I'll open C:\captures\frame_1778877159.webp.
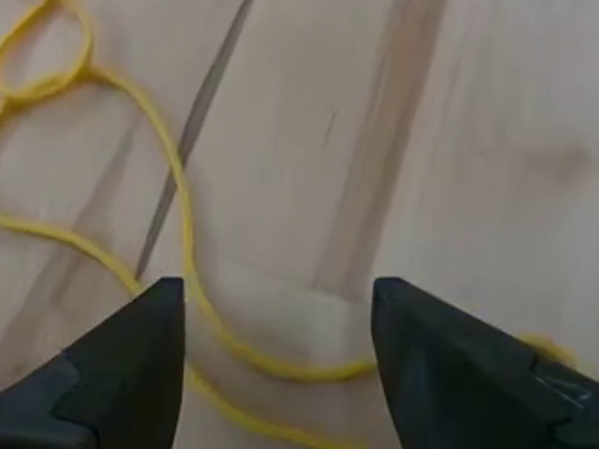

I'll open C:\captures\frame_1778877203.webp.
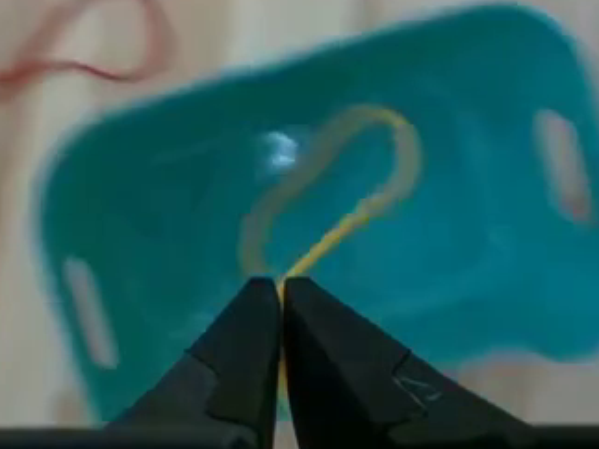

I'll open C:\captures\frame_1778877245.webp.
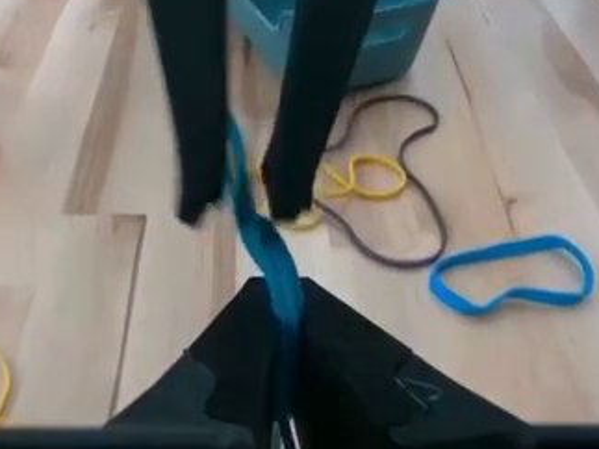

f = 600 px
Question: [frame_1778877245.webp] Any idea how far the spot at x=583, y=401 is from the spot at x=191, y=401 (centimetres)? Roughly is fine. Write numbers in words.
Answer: twenty-two centimetres

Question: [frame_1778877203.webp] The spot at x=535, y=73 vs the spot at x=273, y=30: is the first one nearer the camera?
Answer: yes

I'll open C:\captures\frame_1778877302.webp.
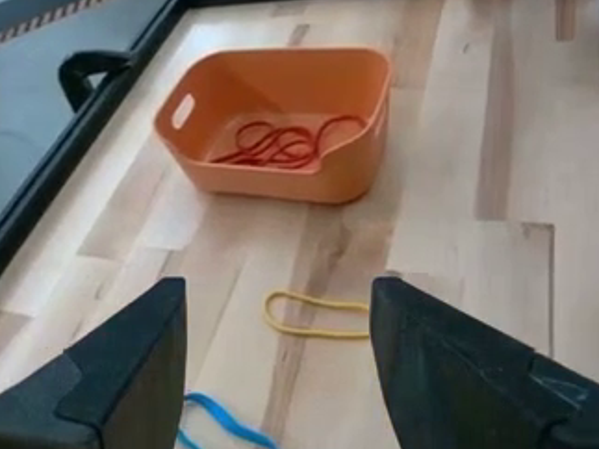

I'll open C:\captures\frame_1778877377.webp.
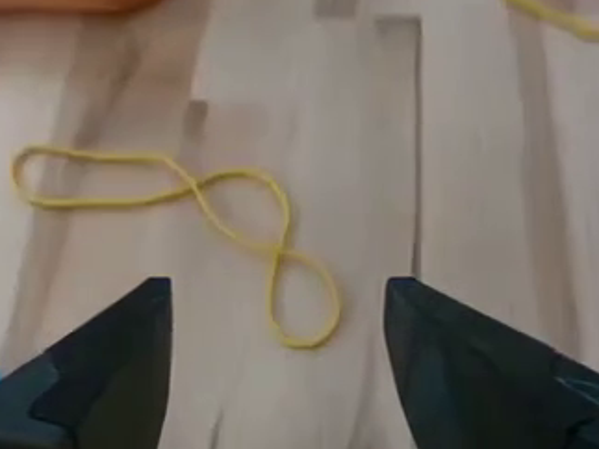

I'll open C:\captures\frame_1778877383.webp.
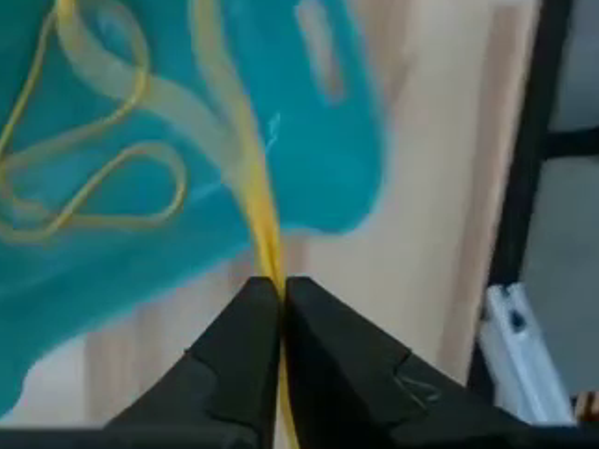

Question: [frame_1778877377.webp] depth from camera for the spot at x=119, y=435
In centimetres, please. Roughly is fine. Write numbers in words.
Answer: seven centimetres

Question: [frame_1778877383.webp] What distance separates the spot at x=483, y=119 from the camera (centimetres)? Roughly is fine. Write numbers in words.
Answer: twenty-seven centimetres

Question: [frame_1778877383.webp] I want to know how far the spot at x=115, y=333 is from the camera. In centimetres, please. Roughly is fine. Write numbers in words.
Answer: twenty-three centimetres

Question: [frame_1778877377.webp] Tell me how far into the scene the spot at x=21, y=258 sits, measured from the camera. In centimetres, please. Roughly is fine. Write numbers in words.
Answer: twenty centimetres

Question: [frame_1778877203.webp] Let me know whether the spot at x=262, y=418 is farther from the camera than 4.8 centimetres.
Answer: yes

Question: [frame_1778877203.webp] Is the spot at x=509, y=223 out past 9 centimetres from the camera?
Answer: yes

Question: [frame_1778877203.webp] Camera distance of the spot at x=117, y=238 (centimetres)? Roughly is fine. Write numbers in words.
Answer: nineteen centimetres

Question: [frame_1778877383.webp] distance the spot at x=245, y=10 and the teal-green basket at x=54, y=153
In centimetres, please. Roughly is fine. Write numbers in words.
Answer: eight centimetres

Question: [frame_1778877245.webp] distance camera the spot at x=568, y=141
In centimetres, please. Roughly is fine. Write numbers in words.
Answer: thirty-five centimetres

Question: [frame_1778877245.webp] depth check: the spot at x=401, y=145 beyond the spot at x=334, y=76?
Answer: yes

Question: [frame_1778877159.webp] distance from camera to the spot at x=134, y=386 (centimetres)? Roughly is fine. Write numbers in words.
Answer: seven centimetres

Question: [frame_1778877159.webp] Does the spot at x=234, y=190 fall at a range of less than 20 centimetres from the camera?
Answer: yes

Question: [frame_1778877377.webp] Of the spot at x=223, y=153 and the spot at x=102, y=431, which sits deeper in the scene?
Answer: the spot at x=223, y=153

